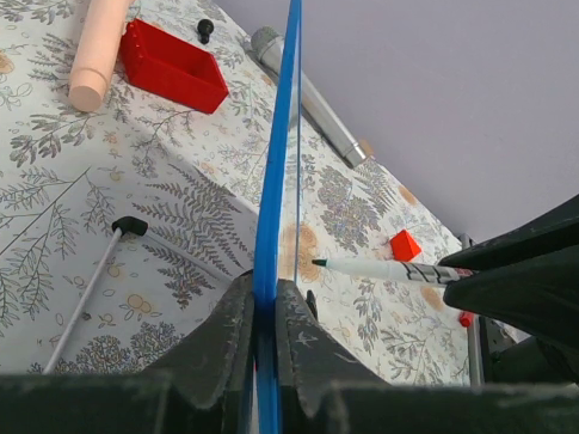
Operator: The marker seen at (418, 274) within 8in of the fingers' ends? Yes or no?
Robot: Yes.
